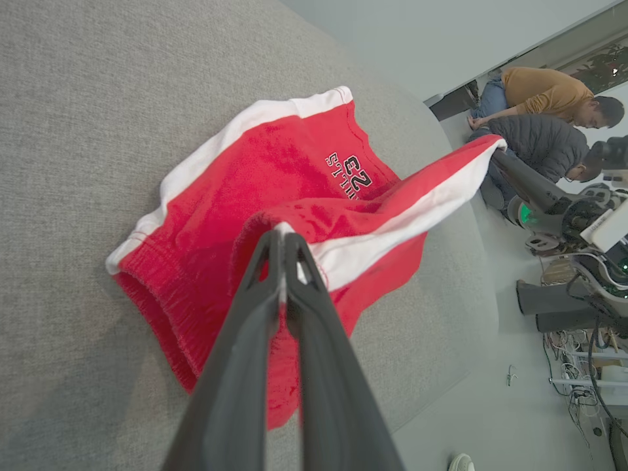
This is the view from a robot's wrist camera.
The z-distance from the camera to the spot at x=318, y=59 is 0.376 m.
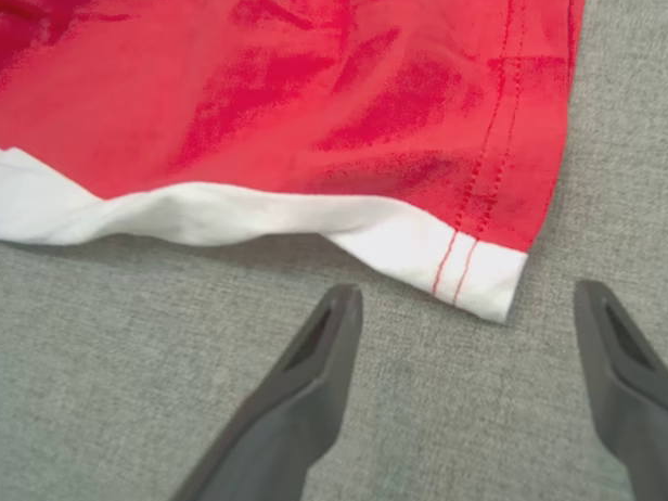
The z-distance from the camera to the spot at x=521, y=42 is 0.138 m.
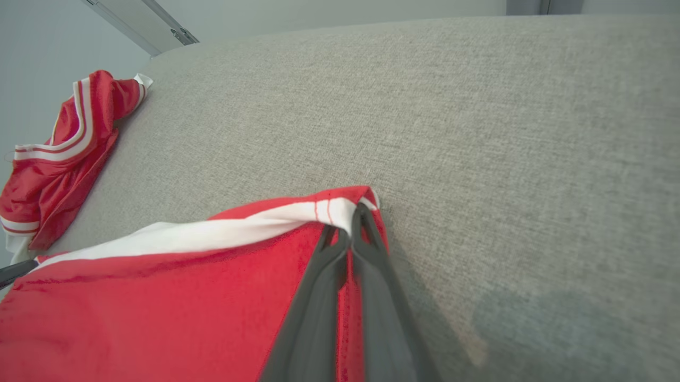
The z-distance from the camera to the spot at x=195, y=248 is 0.155 m.
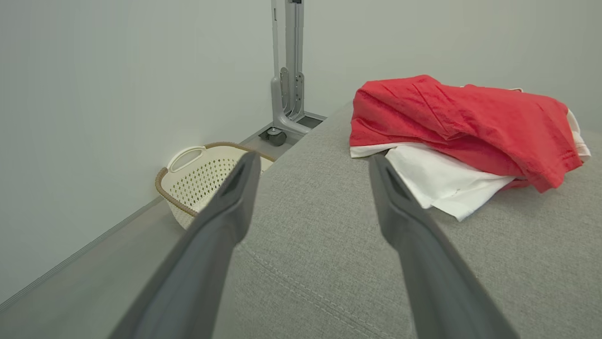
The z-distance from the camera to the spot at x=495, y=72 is 0.682 m.
